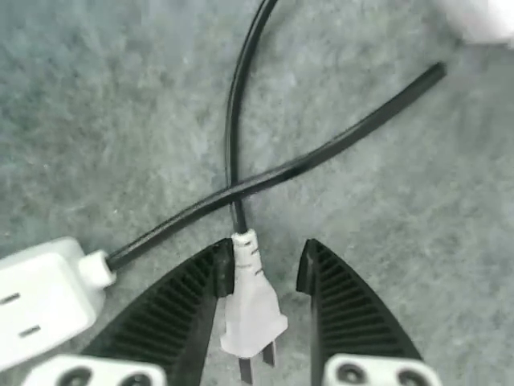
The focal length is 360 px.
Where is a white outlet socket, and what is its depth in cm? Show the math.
Pixel: (41, 301)
Opposite edges: (25, 249), (66, 340)
Apparent size = sqrt((66 - 25)^2 + (340 - 249)^2) = 100 px
Actual size ≈ 3.4 cm
Distance from the camera = focal length * actual size / apparent size = 360 * 3.4 / 100 = 12.2 cm
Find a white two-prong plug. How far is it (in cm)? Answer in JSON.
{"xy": [251, 310], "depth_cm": 13.0}
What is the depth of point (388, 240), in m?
0.147
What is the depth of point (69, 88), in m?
0.123
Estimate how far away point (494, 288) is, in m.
0.158
